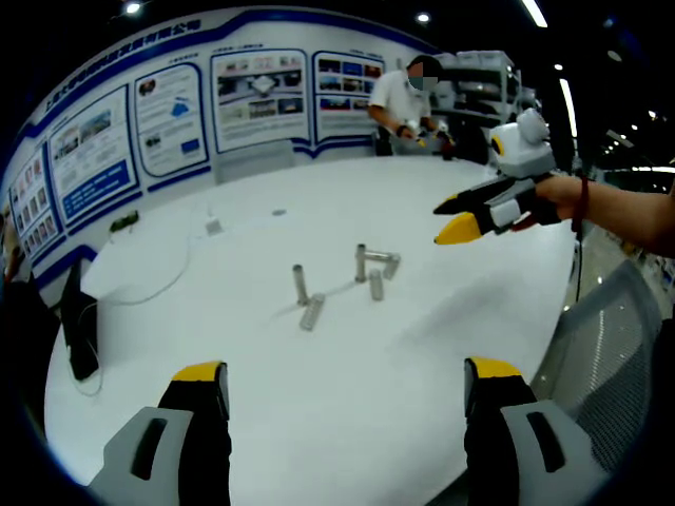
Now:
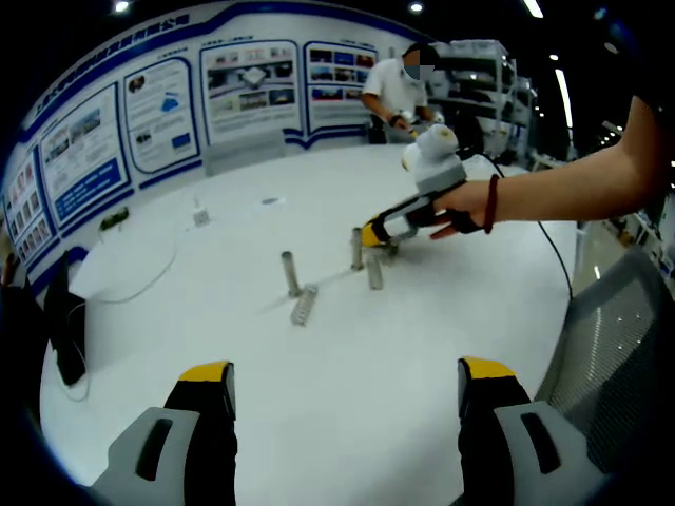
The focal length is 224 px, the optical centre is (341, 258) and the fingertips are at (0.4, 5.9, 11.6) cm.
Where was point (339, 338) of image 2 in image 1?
[343, 344]
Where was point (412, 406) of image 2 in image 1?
[414, 406]
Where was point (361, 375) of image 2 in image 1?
[363, 377]
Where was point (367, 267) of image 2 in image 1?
[370, 279]
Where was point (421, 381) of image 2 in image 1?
[421, 383]
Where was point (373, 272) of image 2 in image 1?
[376, 284]
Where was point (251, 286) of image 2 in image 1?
[262, 294]
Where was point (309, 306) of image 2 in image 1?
[316, 314]
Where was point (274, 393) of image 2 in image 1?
[281, 392]
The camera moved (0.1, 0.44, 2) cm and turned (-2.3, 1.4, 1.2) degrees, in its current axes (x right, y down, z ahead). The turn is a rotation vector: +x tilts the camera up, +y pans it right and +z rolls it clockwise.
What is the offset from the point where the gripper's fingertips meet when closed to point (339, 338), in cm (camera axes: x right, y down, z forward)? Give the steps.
In image 1: (343, 344)
Lens distortion: small
Without the rotation = (343, 344) rotated by (2.3, -1.4, -1.2) degrees = (339, 334)
Disparity in y = 334 − 338 = -4 px, too small to triangulate
Depth ≈ 21.2 cm
Right of the camera ≈ -0.3 cm
Down from the camera ≈ 8.0 cm
Offset = (right, down, depth) − fingertips = (-0.3, 8.0, 21.2) − (0.4, 5.9, 11.6) = (-0.7, 2.1, 9.6) cm
Between the fingers? no
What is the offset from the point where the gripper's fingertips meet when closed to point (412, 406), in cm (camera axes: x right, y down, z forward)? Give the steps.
In image 1: (414, 406)
Lens distortion: too large to triangulate
Depth ≈ 14.9 cm
Right of the camera ≈ 5.9 cm
Down from the camera ≈ 12.3 cm
Offset = (right, down, depth) − fingertips = (5.9, 12.3, 14.9) − (0.4, 5.9, 11.6) = (5.5, 6.4, 3.3) cm
Between the fingers? no
